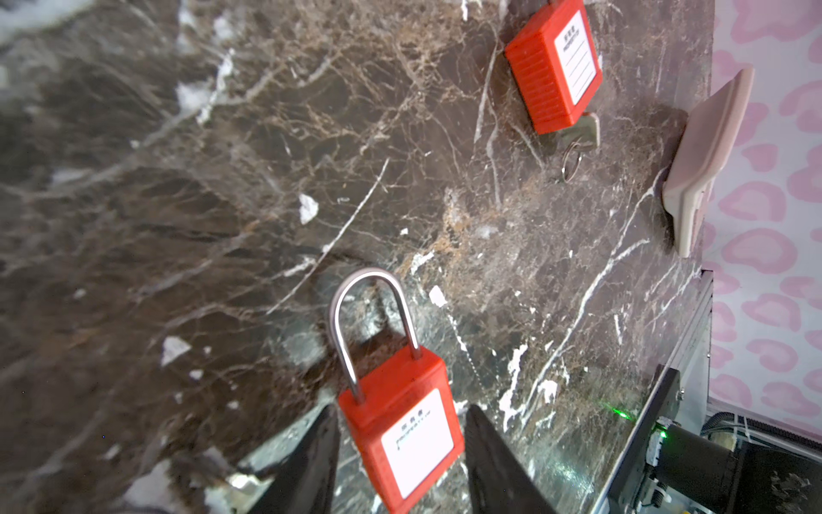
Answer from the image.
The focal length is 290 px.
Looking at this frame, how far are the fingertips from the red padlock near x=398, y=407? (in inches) Estimated at 0.3 inches.
